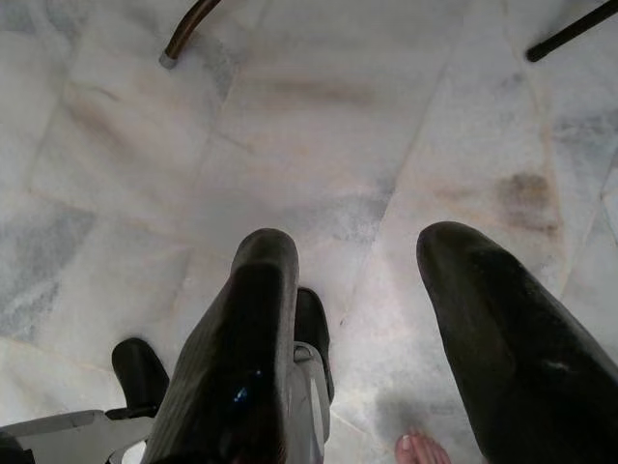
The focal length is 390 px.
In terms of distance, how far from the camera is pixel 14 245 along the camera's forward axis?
2.170 ft

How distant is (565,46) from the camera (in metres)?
0.650

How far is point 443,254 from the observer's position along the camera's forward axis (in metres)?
0.086

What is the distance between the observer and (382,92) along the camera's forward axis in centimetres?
65.2

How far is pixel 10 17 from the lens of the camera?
683 millimetres

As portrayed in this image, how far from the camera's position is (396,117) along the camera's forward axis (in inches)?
25.55

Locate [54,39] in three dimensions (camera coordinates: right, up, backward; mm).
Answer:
(-448, 332, -677)

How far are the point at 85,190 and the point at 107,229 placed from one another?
0.078 m

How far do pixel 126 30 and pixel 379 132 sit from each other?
0.474 m

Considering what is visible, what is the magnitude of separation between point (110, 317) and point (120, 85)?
1.301 feet

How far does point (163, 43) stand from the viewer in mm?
668

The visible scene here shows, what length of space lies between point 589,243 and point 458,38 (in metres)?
0.405

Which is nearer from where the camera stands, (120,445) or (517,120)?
(120,445)

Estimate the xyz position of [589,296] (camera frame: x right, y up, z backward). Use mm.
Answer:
(459, -111, -634)

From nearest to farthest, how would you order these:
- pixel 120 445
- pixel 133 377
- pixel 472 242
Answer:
pixel 472 242 → pixel 120 445 → pixel 133 377

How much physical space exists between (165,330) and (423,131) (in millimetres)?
541

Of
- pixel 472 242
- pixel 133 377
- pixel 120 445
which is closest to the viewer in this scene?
pixel 472 242

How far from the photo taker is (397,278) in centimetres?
63.4

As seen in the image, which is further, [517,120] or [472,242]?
[517,120]

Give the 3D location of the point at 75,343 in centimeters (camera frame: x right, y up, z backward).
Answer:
(-39.3, -19.4, -64.8)

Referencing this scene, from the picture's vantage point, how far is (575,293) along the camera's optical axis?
63.4 centimetres

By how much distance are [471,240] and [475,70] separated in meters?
0.673

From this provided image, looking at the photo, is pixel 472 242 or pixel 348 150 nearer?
pixel 472 242
